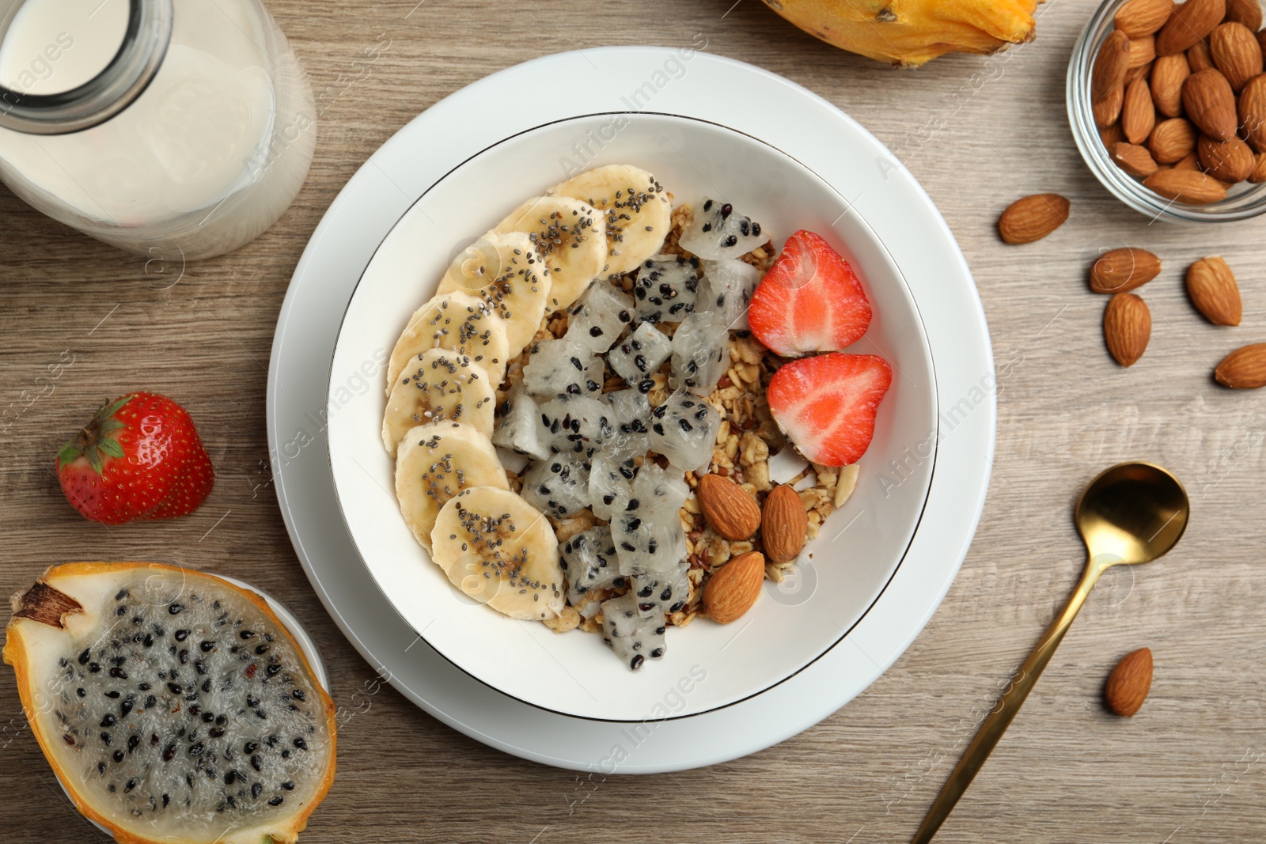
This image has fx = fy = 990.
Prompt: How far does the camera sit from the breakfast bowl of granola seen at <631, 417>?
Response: 0.295 m

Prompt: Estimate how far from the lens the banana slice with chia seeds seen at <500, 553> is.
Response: 0.282 m

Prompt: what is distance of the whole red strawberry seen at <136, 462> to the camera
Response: 0.291 m

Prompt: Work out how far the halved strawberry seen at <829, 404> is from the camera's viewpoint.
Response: 0.290 m

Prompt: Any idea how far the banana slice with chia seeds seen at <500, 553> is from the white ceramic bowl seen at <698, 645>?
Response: 0.065 m

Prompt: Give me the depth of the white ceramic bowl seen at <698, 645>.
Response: 0.293 m

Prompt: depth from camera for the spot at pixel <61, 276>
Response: 0.317 m

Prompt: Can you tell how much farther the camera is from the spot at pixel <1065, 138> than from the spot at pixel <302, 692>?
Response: 0.053 m

